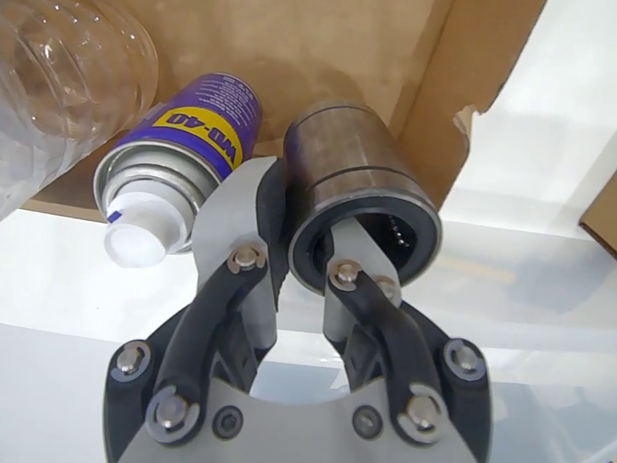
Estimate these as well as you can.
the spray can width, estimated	3.3 cm
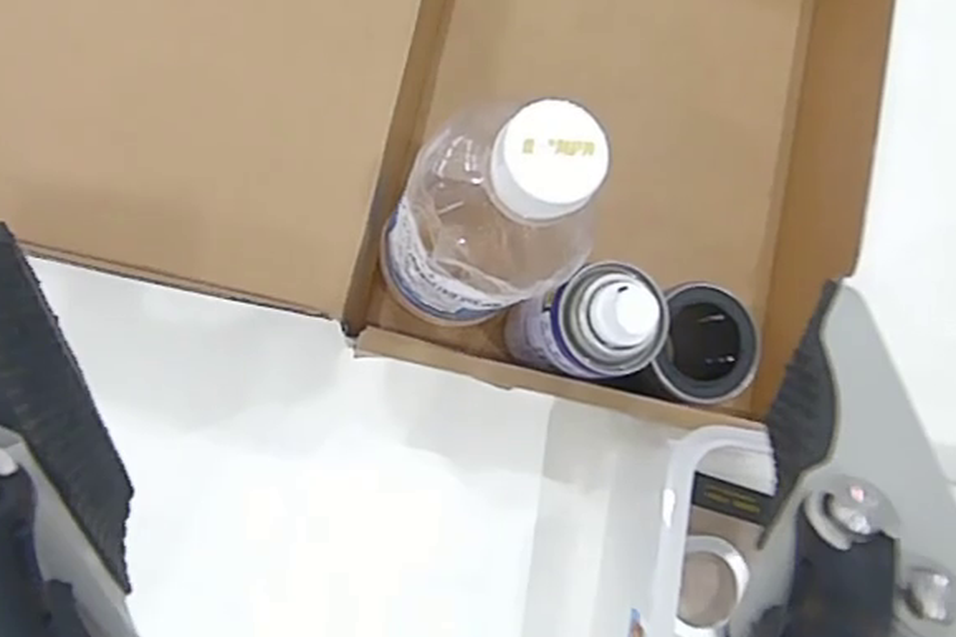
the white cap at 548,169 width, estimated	3.1 cm
